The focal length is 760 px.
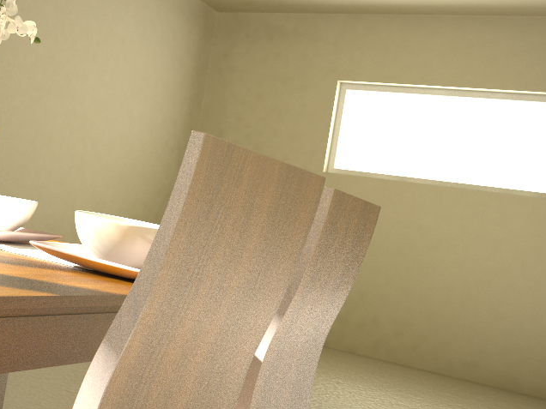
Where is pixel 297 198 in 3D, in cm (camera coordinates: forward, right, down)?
(103, 3, -1)

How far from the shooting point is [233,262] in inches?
36.7

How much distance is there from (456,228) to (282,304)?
5309 millimetres

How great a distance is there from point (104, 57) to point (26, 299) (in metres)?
5.30

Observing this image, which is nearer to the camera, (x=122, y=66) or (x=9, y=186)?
(x=9, y=186)

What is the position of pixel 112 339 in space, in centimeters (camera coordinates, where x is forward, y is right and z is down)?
(81, -17, 15)

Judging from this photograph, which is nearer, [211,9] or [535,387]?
[535,387]

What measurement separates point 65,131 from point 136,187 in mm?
1112

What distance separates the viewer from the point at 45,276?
1.24 meters

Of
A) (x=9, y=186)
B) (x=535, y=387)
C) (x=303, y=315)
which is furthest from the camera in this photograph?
(x=535, y=387)

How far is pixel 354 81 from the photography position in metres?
6.91

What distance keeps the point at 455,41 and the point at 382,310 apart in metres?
2.37

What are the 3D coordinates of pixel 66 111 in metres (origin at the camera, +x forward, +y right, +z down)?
(5.68, -1.57, -0.71)

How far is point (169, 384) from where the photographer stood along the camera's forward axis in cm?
93

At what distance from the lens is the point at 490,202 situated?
6324 millimetres

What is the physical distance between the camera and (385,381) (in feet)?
18.3

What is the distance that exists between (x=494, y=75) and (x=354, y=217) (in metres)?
5.33

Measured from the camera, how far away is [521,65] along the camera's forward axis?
20.8ft

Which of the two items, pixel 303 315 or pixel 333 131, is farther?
pixel 333 131

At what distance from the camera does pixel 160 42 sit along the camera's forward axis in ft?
22.0

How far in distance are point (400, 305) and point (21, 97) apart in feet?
11.5

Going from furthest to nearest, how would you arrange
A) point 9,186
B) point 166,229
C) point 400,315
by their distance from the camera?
point 400,315
point 9,186
point 166,229

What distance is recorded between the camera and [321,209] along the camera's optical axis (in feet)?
4.28
